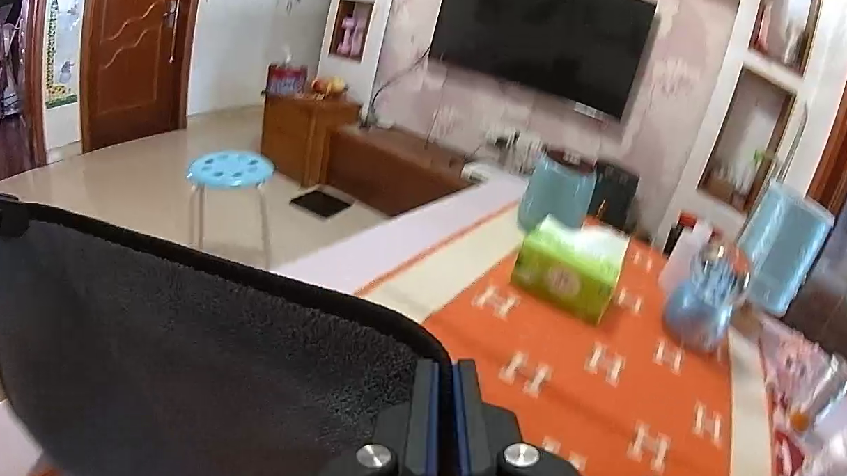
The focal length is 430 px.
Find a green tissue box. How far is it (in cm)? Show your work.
Pixel: (563, 266)
Edges: (524, 238), (616, 284)
Apparent size = √((616 - 524)² + (284 - 238)²) = 103 px
Physical size ≈ 13.0 cm
Depth = focal length × physical size / apparent size = 430 × 13.0 / 103 = 54.3 cm
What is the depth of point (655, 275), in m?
0.697
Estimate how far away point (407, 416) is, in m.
0.092
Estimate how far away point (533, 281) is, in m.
0.543
